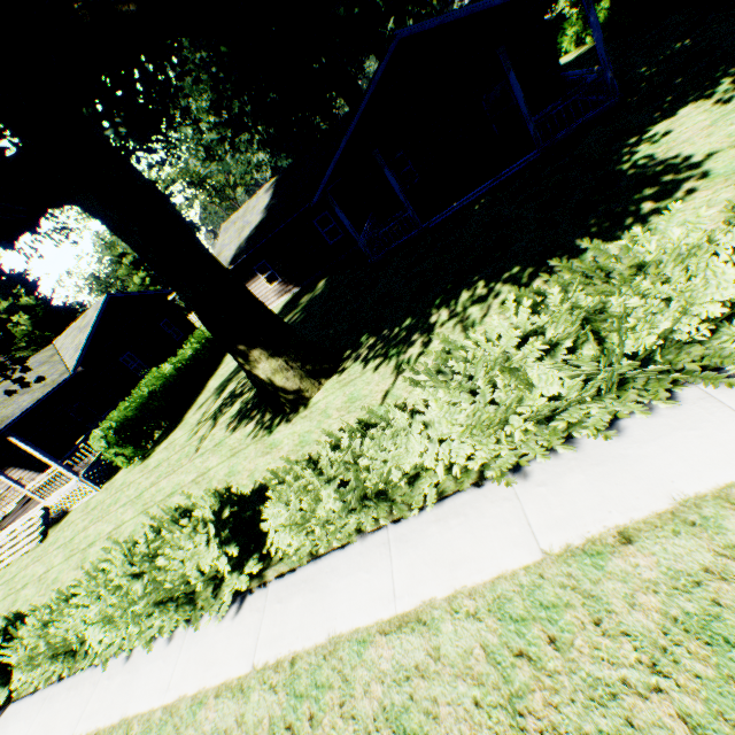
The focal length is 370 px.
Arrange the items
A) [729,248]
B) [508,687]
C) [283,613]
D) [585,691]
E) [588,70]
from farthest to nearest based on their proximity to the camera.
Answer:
[588,70], [283,613], [729,248], [508,687], [585,691]

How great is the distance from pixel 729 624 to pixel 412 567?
2.79 m

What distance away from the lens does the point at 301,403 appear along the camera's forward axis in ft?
32.8

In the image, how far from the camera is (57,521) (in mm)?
17438

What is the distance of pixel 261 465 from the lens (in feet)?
29.5

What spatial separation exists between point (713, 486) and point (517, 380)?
1968 millimetres

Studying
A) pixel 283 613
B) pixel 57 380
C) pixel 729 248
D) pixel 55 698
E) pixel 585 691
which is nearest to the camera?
pixel 585 691

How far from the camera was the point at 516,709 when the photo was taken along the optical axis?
297cm

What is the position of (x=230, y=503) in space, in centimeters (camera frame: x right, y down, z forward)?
(-243, 241, 650)

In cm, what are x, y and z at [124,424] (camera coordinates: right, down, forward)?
(-1108, 259, 1677)

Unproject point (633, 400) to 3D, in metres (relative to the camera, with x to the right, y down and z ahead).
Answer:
(2.89, 0.36, 4.00)

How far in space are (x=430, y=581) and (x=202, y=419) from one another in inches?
520

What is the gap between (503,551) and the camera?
12.9 ft

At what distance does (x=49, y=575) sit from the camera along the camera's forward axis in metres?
12.5

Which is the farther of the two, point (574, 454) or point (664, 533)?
point (574, 454)

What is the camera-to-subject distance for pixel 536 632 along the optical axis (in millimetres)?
3248

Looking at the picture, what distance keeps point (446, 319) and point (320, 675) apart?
686cm

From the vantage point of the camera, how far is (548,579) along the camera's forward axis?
3.49 meters

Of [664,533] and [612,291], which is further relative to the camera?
[612,291]

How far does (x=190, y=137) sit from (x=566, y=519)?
38810mm

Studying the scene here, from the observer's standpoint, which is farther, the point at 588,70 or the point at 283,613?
the point at 588,70

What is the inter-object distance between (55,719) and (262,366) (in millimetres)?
7475

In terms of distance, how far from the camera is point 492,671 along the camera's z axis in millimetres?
3240
